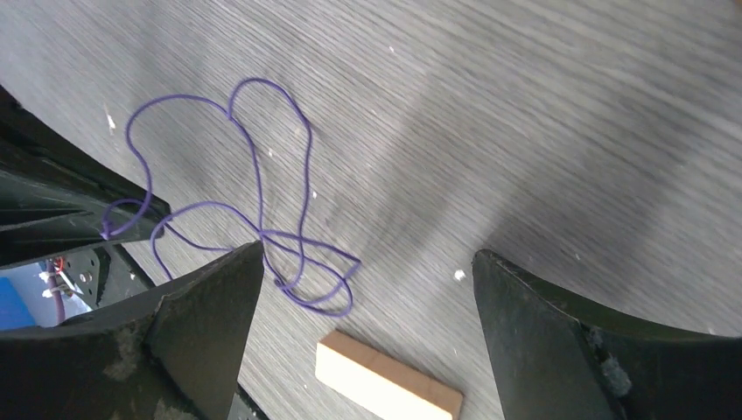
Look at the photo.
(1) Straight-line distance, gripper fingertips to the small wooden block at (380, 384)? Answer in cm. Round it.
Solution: 7 cm
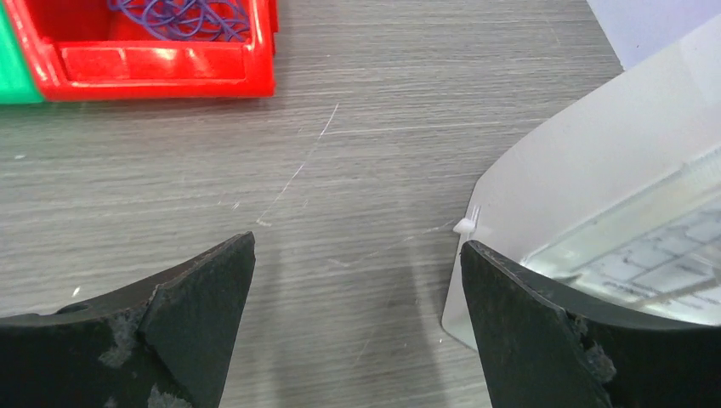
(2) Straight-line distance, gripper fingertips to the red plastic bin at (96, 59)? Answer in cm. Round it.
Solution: 17 cm
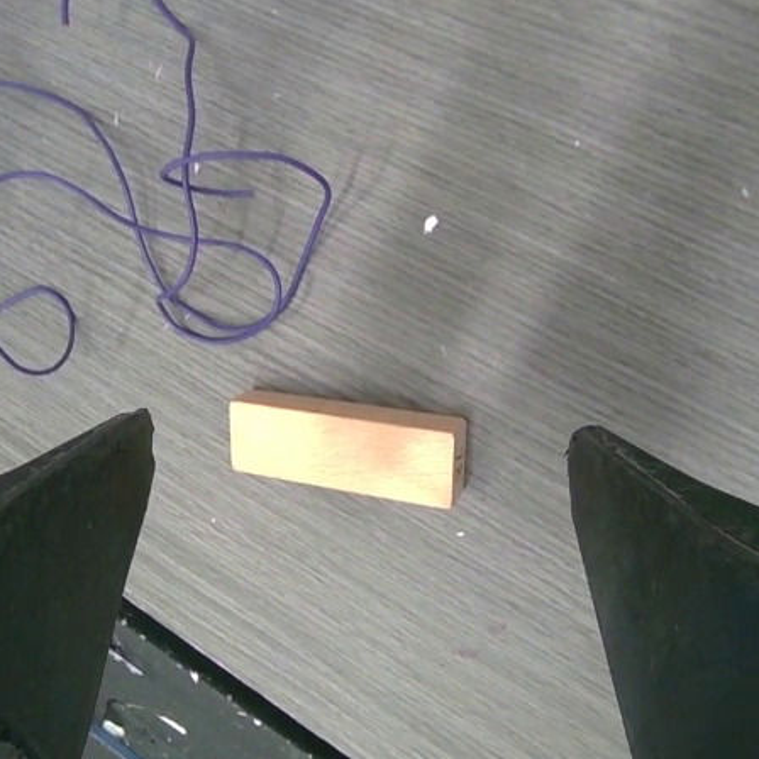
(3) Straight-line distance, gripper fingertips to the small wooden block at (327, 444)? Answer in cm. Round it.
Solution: 8 cm
